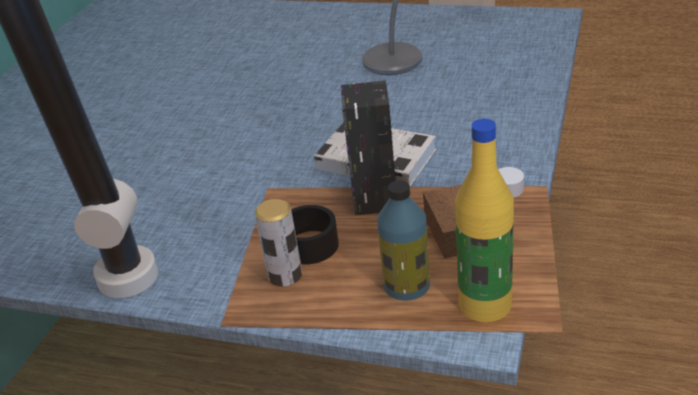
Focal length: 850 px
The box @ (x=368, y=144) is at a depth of 1.34 m.
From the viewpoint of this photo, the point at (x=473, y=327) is 1.19 m away.
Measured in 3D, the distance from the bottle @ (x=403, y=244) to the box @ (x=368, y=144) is 0.22 m.
